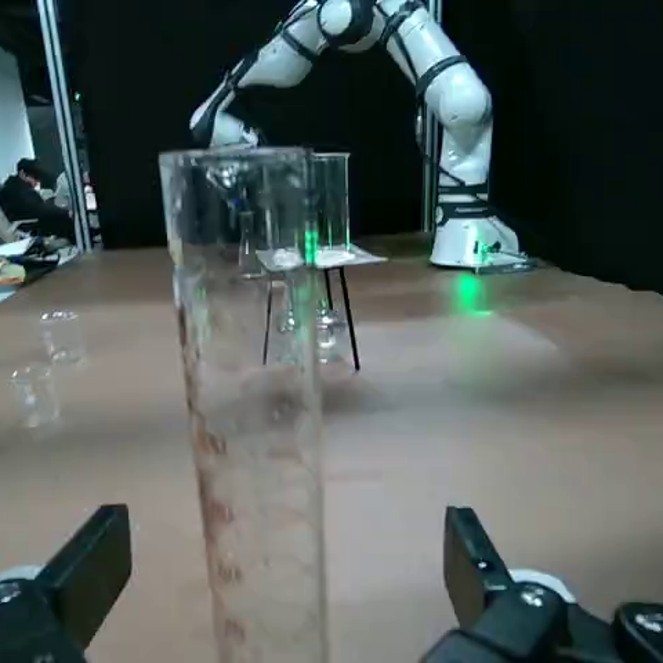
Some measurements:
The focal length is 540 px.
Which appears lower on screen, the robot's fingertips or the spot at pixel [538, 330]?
the robot's fingertips

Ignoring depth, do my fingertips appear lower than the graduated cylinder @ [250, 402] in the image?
yes

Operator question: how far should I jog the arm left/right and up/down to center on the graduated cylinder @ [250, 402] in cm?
left 1, up 4

